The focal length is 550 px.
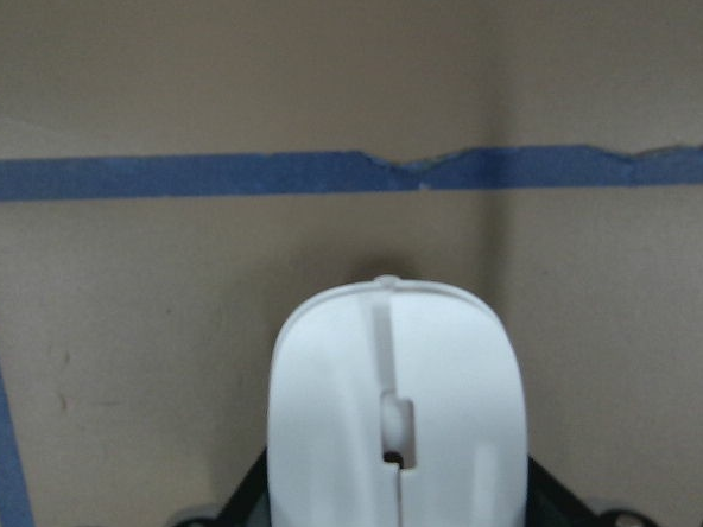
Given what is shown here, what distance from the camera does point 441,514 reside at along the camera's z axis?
0.419ft

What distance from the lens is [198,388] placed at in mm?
150

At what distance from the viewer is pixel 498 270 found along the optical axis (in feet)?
0.46

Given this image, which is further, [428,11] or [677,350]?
[677,350]

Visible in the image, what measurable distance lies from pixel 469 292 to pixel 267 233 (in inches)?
2.12

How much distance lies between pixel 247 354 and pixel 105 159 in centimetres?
6.0

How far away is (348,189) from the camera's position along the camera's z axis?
0.444 feet

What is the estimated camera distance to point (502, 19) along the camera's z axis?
12.5 centimetres

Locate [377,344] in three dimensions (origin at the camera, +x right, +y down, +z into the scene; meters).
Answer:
(0.006, 0.018, 0.124)

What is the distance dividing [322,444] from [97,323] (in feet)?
0.22

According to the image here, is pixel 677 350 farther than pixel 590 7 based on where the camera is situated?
Yes

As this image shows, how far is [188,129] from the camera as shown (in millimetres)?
131

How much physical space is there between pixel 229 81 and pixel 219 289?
0.05 metres

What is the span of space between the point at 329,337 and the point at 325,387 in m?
0.01

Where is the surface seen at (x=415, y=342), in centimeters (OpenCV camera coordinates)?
(1.4, 1.8, 12.5)

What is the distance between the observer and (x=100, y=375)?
0.487 ft

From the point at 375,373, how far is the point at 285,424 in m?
0.02

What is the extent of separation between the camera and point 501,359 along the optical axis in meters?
0.13

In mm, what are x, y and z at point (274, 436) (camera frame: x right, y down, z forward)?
(-17, 39, 124)

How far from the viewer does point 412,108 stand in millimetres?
131
